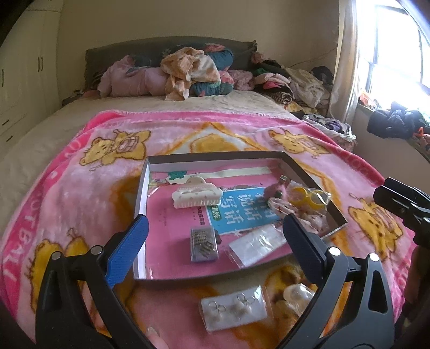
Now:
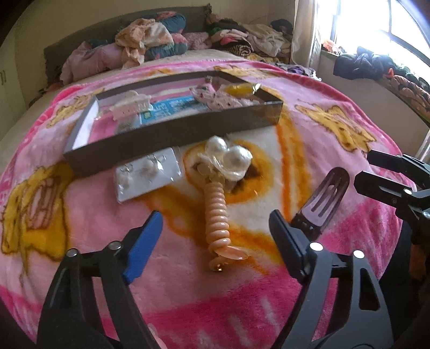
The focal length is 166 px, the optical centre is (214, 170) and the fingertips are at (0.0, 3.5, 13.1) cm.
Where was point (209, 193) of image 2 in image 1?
[285, 326]
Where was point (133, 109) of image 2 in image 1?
[200, 203]
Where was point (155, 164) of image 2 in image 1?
[245, 306]
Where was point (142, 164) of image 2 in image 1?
[232, 302]
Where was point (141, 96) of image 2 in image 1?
[211, 188]
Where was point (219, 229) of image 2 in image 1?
out of view
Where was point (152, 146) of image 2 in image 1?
[236, 277]
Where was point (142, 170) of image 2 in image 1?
[231, 308]
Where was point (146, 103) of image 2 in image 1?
[216, 200]
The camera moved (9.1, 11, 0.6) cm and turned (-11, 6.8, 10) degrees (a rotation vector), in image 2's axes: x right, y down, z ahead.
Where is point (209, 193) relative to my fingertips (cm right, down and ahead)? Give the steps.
In image 1: (285, 326)
Lens distortion: too large to triangulate
Depth by eye ≈ 13.5 cm
Right of the camera = (x - centre x) × depth / focal length = (209 - 214) × 13.5 / 166 = -0.4 cm
Down from the camera = (y - centre y) × depth / focal length = (193 - 170) × 13.5 / 166 = 1.9 cm
From the fingertips = (right, down, depth) - fingertips = (-0.4, 1.9, 13.5) - (0.0, 3.5, 13.1) = (-0.4, -1.6, 0.4) cm
Would the fingertips close on that exact spot? maybe
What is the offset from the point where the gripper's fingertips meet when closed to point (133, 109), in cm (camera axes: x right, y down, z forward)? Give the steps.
In image 1: (200, 203)
Lens distortion: too large to triangulate
Depth by eye ≈ 24.2 cm
Right of the camera ≈ -13.7 cm
Down from the camera ≈ -10.3 cm
From the fingertips = (right, down, depth) - fingertips = (-13.7, -10.3, 24.2) - (0.0, 3.5, 13.1) = (-13.7, -13.8, 11.1) cm
Would the fingertips close on that exact spot? no
